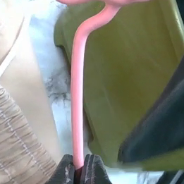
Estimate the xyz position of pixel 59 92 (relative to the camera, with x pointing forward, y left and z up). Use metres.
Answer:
(0.374, 0.039, -0.001)

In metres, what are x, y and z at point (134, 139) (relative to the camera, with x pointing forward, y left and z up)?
(0.155, -0.022, -0.025)

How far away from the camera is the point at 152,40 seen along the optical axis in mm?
286

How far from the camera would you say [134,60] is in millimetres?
307

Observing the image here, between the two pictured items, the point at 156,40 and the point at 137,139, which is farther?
the point at 156,40

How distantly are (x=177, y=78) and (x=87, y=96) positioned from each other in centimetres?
20.8

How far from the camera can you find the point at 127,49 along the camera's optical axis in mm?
311

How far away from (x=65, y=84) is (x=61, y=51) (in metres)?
0.044

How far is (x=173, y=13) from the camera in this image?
0.867 feet

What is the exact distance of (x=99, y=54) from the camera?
34.2 centimetres

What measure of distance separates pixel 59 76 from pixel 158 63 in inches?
5.50

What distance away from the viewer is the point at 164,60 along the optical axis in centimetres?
28.1

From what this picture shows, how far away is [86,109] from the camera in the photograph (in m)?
0.373

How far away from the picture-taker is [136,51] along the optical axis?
303mm

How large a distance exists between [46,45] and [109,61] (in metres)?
0.092
